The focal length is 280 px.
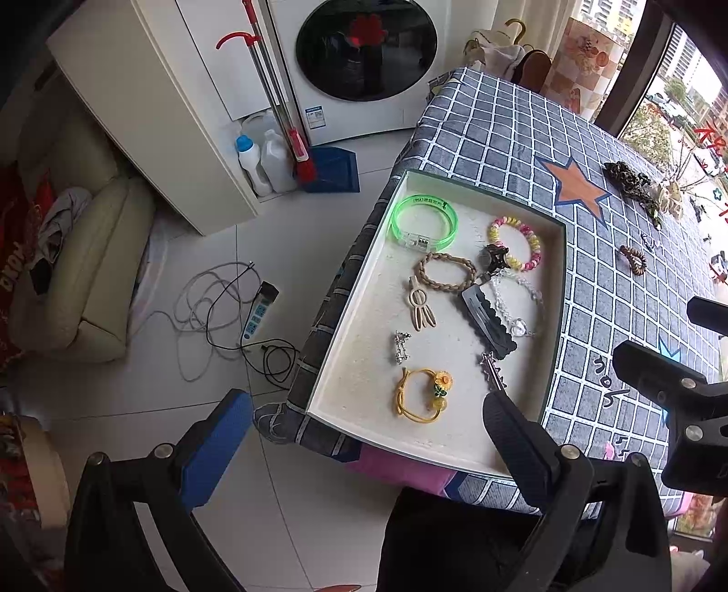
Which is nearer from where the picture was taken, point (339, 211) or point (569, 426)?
point (569, 426)

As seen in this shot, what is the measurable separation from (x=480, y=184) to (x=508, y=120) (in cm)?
20.0

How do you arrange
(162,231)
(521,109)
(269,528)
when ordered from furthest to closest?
(162,231) > (269,528) > (521,109)

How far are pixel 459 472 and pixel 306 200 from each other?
1049 millimetres

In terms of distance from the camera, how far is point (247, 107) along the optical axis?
31.23 inches

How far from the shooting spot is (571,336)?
0.864 ft

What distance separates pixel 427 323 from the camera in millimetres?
277

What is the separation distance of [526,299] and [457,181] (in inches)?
6.18

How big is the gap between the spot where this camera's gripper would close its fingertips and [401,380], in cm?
14.0

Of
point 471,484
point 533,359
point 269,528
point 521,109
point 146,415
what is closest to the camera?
point 471,484

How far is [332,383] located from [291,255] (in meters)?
0.779

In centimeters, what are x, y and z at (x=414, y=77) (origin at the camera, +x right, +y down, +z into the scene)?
(18.2, -89.9, 79.1)

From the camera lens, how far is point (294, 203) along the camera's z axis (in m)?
1.031

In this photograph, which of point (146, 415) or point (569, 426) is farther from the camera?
point (146, 415)

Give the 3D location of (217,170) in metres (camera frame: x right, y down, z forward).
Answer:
(-0.488, -0.458, 0.741)

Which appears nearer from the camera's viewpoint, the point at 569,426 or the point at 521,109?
the point at 569,426

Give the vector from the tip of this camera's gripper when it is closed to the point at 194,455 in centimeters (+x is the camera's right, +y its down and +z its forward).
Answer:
(-5.0, 0.7, -6.8)

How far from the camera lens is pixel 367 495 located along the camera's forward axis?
0.711 m

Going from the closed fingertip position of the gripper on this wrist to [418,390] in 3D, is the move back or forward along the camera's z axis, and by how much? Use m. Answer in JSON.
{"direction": "forward", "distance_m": 0.128}

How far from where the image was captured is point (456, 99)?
39.6 cm

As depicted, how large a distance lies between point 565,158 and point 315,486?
1.016 meters

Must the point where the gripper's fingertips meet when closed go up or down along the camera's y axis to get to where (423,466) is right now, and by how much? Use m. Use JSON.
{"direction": "down", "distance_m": 0.116}

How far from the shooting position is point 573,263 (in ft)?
0.947

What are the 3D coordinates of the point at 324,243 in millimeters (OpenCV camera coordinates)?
(-152, -240, 970)

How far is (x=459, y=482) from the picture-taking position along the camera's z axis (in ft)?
0.757

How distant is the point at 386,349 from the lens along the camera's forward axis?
27.3cm

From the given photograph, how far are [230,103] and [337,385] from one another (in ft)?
3.572
